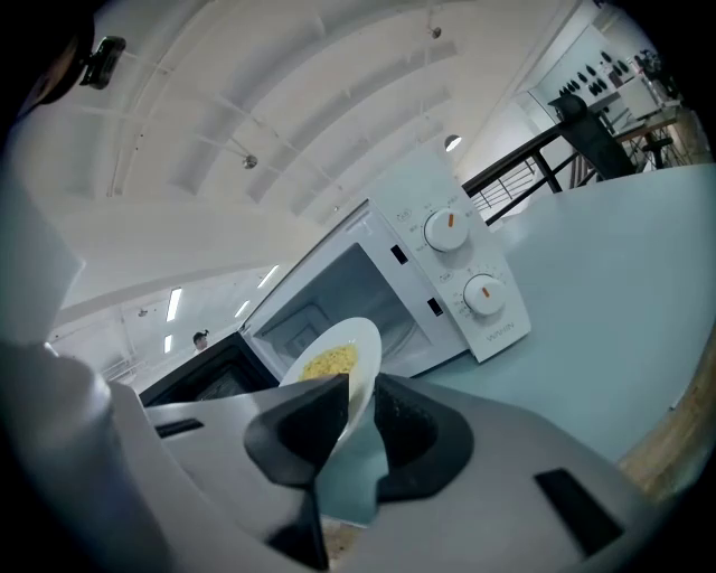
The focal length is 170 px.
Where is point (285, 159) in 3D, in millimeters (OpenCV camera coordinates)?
(-1458, -2531, 2643)

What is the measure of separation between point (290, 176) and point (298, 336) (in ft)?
12.79

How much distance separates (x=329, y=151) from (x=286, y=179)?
1.11 meters

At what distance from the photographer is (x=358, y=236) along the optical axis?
0.671 ft

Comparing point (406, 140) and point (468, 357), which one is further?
point (406, 140)

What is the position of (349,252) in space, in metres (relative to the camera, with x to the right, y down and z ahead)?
(-0.015, -0.049, 0.221)

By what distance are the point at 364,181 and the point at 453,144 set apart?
107.26 inches

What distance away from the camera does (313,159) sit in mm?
3018

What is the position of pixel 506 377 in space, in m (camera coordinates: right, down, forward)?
(0.168, 0.102, 0.145)

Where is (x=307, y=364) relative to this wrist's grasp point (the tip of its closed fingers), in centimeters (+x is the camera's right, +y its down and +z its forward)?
(-5.0, 2.6, 5.9)

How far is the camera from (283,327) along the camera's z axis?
39.6cm

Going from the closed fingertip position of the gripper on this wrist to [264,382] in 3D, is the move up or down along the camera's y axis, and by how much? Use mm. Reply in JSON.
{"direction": "down", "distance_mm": 134}

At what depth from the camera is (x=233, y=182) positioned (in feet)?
7.60

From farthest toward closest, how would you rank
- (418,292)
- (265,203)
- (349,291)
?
(265,203)
(349,291)
(418,292)

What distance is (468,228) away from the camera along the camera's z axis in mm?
133

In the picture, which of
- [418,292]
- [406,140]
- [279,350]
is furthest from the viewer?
[406,140]

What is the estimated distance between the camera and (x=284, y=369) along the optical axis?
32.3 cm

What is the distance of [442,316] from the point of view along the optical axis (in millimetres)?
205

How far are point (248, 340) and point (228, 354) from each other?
5.0 centimetres

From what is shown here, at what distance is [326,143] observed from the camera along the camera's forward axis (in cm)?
281.4

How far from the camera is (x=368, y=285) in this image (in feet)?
1.67

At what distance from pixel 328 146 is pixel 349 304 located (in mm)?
3924

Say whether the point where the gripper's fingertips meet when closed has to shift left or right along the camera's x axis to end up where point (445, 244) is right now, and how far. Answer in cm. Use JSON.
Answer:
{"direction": "right", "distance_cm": 8.5}

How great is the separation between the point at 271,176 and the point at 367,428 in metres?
4.00

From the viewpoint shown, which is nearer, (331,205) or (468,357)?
(468,357)

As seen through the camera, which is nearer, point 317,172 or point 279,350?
point 279,350

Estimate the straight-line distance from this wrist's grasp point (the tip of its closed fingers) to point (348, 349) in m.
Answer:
0.04
